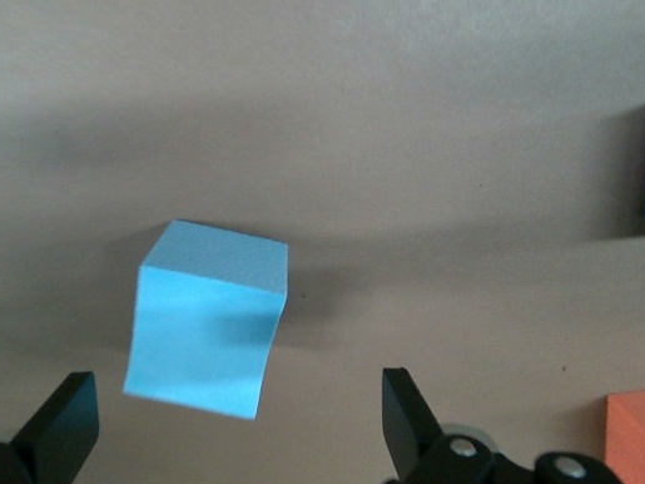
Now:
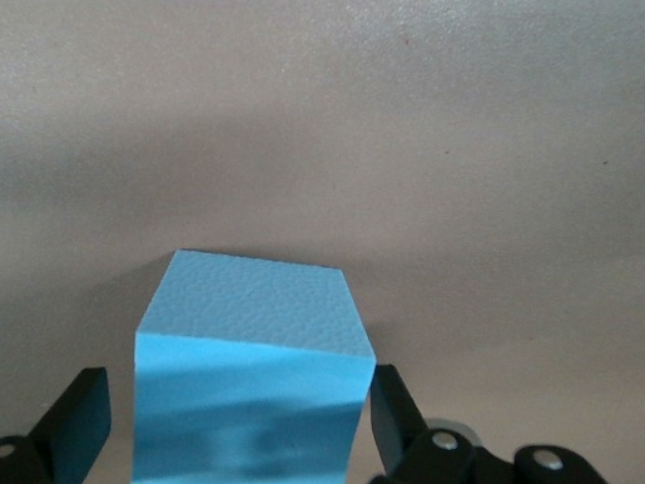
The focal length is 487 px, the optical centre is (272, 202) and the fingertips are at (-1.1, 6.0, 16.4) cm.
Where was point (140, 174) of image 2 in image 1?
[160, 152]
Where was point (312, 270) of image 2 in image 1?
[266, 242]
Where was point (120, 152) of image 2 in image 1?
[148, 132]
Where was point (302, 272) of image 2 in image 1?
[258, 243]
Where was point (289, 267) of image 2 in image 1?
[250, 238]
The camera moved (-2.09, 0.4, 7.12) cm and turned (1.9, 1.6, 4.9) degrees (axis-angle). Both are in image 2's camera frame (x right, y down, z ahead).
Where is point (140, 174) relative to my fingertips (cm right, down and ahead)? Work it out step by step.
Match in image 1: (160, 152)
Lens distortion: small
Without the rotation = (160, 152) rotated by (-1.9, -1.6, -4.9) degrees = (143, 178)
Disparity in y = 178 - 174 = 4 px, too small to triangulate
Estimated depth ≈ 16.4 cm
Right of the camera = (x - centre x) · depth / focal length = (140 - 272) · 16.4 / 487 = -4.4 cm
Down from the camera = (y - centre y) · depth / focal length = (174 - 202) · 16.4 / 487 = -0.9 cm
From the fingertips = (right, down, depth) - fingertips = (-4.4, -0.9, 16.4) - (-1.1, 6.0, 16.4) = (-3.3, -6.9, 0.0) cm
Between the fingers? no
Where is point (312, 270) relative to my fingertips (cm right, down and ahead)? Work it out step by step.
Match in image 1: (266, 242)
Lens distortion: small
Without the rotation = (266, 242) rotated by (-1.9, -1.6, -4.9) degrees = (257, 259)
Disparity in x = 257 - 312 = -55 px
Pixels from centre = 257 - 272 = -15 px
Depth = (focal length · move right - pixels from centre · move ahead) / disparity = (487 · (-2.09) - (-15) · 7.12) / (-55) = (-1017.83 - (-106.8)) / (-55) = -911.03 / (-55) = 16.6 cm
Right of the camera = (x - centre x) · depth / focal length = (312 - 272) · 16.6 / 487 = 1.4 cm
Down from the camera = (y - centre y) · depth / focal length = (270 - 202) · 16.6 / 487 = 2.3 cm
From the fingertips = (right, down, depth) - fingertips = (1.4, 2.3, 16.6) - (-1.1, 6.0, 16.4) = (2.5, -3.7, 0.2) cm
Between the fingers? no
